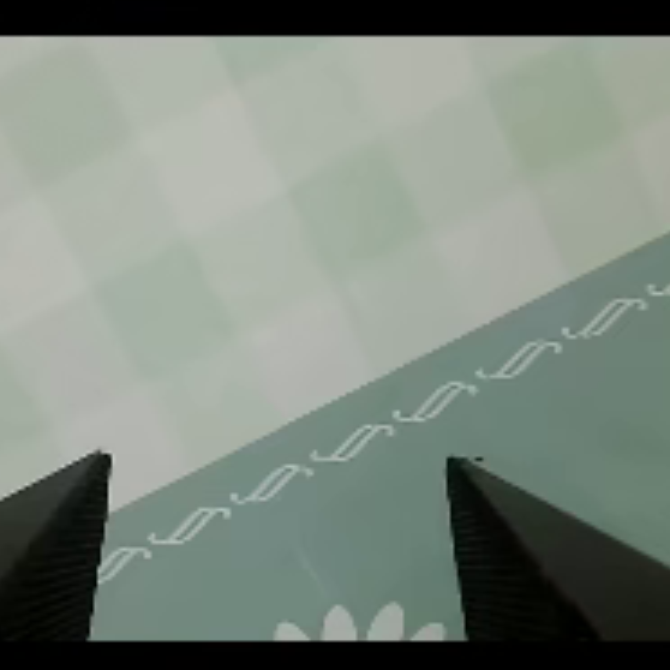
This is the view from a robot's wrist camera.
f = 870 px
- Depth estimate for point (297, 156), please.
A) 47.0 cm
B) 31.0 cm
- B
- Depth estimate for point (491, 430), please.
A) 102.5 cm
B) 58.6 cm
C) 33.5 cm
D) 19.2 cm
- C
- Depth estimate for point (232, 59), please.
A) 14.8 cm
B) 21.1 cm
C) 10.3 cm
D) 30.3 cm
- D
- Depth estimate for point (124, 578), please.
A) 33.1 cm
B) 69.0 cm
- A
